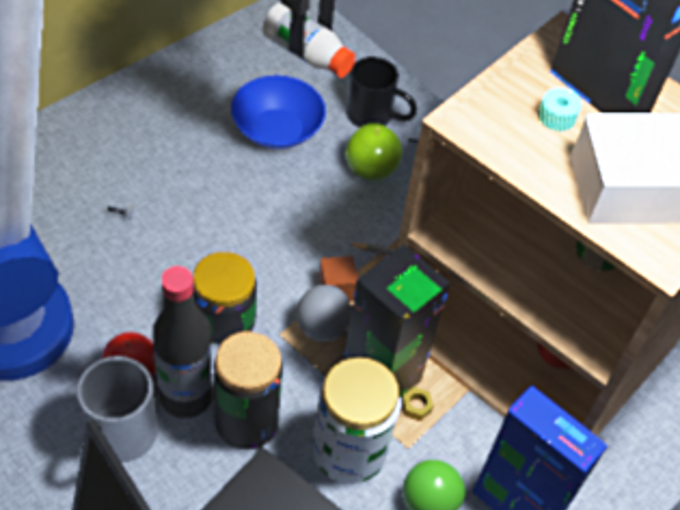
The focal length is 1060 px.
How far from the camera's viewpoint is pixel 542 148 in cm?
99.9

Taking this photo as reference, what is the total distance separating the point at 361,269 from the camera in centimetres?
133.1

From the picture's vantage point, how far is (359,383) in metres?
1.07

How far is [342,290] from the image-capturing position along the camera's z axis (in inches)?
50.28

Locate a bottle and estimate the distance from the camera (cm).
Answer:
(182,349), 107.6 cm

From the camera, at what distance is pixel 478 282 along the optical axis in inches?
43.71

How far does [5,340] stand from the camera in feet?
3.88

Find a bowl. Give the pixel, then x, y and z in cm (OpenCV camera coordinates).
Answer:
[277,111], at (-8.6, -19.8, 147.8)

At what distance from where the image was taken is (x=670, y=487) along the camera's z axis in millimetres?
1188

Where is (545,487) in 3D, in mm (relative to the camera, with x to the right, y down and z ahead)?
(204, 230, 1047)

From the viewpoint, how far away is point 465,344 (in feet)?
4.14

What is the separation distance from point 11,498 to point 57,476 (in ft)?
0.17

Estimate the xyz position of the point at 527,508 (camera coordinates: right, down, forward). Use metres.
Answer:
(0.196, 0.264, 1.097)

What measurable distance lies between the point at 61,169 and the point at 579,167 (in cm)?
71.9

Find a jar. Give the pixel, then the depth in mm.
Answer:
(225, 294), 1182 mm
